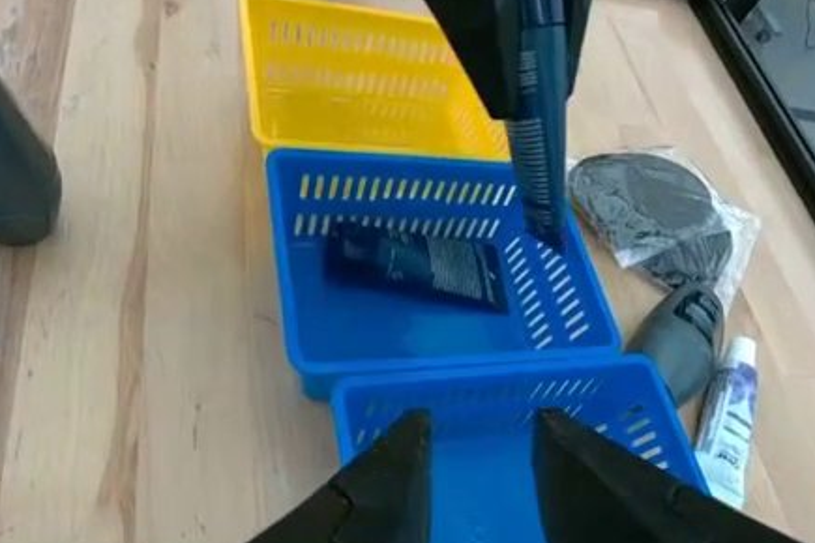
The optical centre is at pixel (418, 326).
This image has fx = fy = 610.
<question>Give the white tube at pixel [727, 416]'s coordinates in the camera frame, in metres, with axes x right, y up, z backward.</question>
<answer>[0.170, -0.049, -0.336]</answer>
